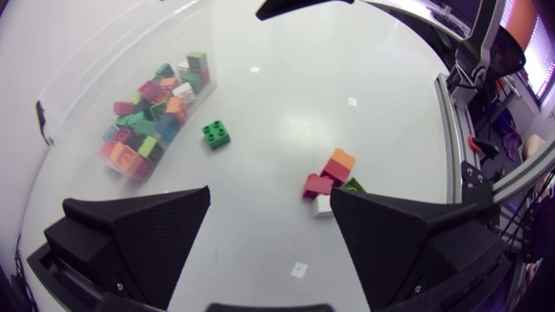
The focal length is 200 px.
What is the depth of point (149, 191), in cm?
24.4
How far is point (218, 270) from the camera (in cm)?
19.5
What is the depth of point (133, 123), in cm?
19.4
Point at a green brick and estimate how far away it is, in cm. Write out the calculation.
Pixel: (215, 133)
Edges: (206, 139), (226, 129)
Size in the image = sqrt((226 - 206)**2 + (139 - 129)**2) = 22 px
Real size ~ 3.2 cm
Depth = focal length * real size / size in the image = 200 * 3.2 / 22 = 29.1 cm
